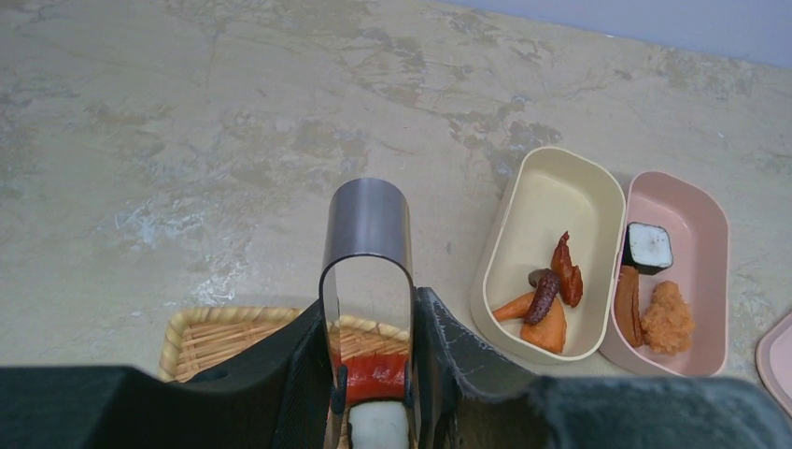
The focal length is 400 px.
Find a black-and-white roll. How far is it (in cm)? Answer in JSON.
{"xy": [647, 246], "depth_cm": 36.1}
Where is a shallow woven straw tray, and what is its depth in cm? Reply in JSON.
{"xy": [202, 337], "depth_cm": 26.2}
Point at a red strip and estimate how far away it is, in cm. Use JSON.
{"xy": [566, 271], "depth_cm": 34.4}
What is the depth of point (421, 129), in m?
0.410
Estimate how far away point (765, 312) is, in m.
0.386
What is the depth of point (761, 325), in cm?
38.0
